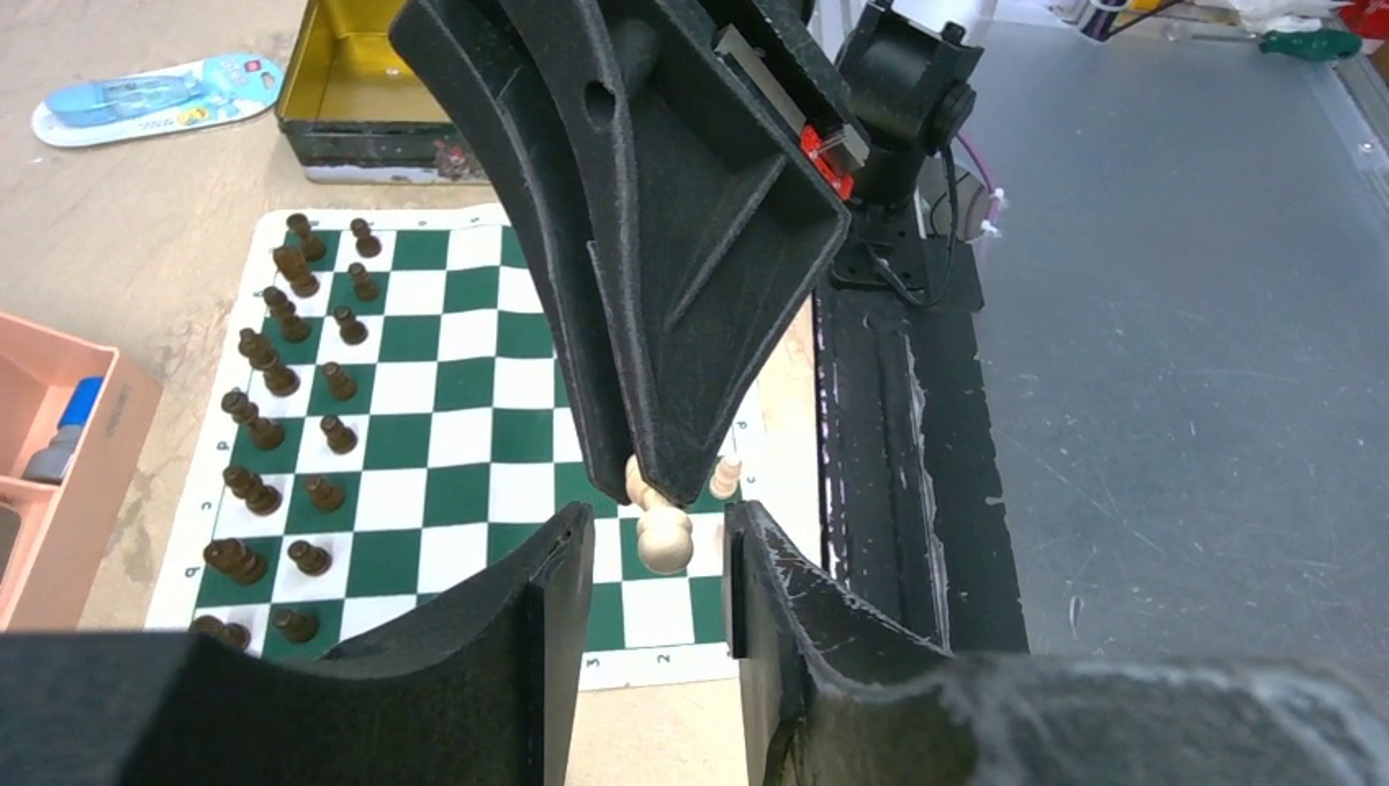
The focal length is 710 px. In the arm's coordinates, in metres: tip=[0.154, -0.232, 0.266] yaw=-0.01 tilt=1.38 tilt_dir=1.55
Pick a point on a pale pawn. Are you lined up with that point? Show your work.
Pale pawn: at (662, 524)
Where the gripper would land if lowered vertically: (668, 518)
Gap right in the picture ~ -0.001 m
Gap up in the picture ~ -0.004 m
Picture right, in the arm's axes = (cos(yaw), sin(yaw)) = (cos(-0.01), sin(-0.01)) = (1.000, -0.010)
Picture up, in the arm's axes = (-sin(yaw), cos(yaw)) = (0.010, 1.000)
Move = gap right * picture right + gap up * picture up = -0.001 * (1.000, -0.010) + (-0.004) * (0.010, 1.000) = (-0.001, -0.004) m
Target = tip + move = (0.154, -0.232) + (-0.001, -0.004) = (0.153, -0.236) m
Distance to move = sqrt((-0.001)**2 + (-0.004)**2) = 0.004 m
Lined up (within 0.02 m)? 0.004 < 0.02, so yes
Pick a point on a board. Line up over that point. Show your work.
Board: at (461, 470)
Where the gripper would land if lowered vertically: (668, 518)
Gap right in the picture ~ -0.119 m
Gap up in the picture ~ 0.124 m
Picture right, in the arm's axes = (cos(yaw), sin(yaw)) = (cos(-0.01), sin(-0.01)) = (1.000, -0.010)
Picture up, in the arm's axes = (-sin(yaw), cos(yaw)) = (0.010, 1.000)
Move = gap right * picture right + gap up * picture up = -0.119 * (1.000, -0.010) + 0.124 * (0.010, 1.000) = (-0.118, 0.125) m
Target = tip + move = (0.154, -0.232) + (-0.118, 0.125) = (0.036, -0.107) m
Distance to move = sqrt((-0.118)**2 + 0.125**2) = 0.172 m
Lined up already (within 0.02 m)? 0.172 >= 0.02, so no
